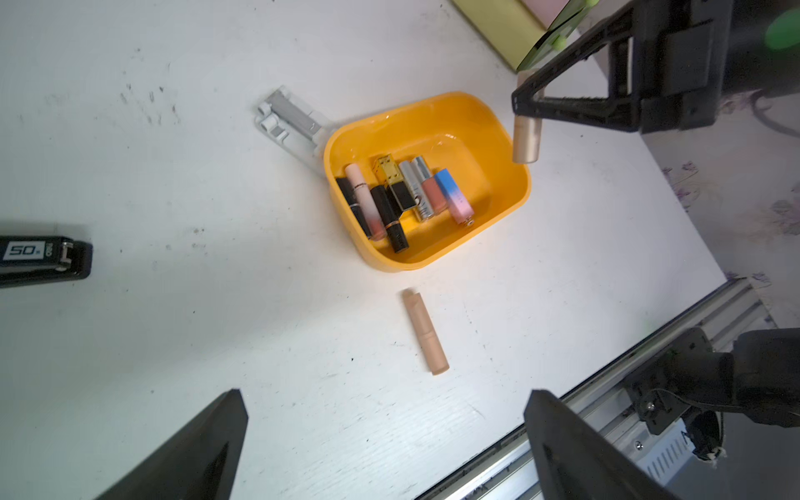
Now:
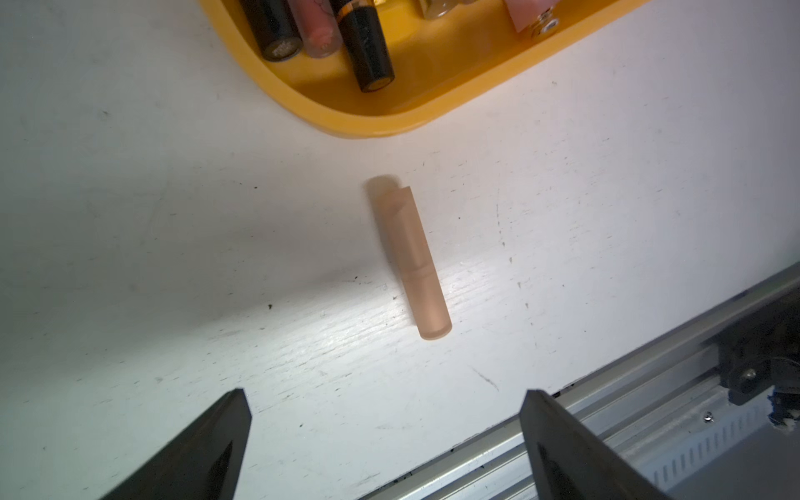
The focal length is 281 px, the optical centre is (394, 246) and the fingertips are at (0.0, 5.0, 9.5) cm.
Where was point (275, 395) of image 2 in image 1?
[353, 417]
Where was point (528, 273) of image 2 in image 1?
[488, 339]
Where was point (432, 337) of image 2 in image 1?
[438, 373]
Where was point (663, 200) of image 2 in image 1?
[555, 296]
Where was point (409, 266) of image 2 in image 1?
[421, 332]
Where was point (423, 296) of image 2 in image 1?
[430, 348]
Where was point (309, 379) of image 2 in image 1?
[372, 407]
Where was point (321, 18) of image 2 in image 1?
[379, 228]
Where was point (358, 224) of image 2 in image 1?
[396, 313]
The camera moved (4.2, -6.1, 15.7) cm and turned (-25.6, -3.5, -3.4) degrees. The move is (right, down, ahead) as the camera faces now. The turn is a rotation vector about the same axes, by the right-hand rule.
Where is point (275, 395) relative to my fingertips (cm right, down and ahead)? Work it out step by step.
Same point in image 1: (353, 417)
Lens distortion: small
Without the rotation = (353, 417) rotated by (25.6, 3.5, 3.4) degrees = (370, 272)
Disparity in y = 272 - 395 = -123 px
Pixels from centre = 272 - 246 = 26 px
Depth = (focal length · move down - pixels from centre · move ahead) / disparity = (281 · (-6.1) - 26 · 15.7) / (-123) = (-1714.1 - 408.2) / (-123) = -2122.3 / (-123) = 17.3 cm
Right of the camera ≈ -7.3 cm
Down from the camera ≈ 8.7 cm
Offset = (right, down, depth) - fingertips = (-7.3, 8.7, 17.3) - (0.0, 5.0, 9.5) = (-7.3, 3.7, 7.8) cm
Between the fingers? no
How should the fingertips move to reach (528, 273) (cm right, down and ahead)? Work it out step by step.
Same point in image 1: (488, 339)
Lens distortion: small, but non-square pixels can throw off triangulation
Estimated depth ≈ 19.5 cm
Right of the camera ≈ 9.3 cm
Down from the camera ≈ 1.7 cm
Offset = (right, down, depth) - fingertips = (9.3, 1.7, 19.5) - (0.0, 5.0, 9.5) = (9.3, -3.3, 10.0) cm
Between the fingers? no
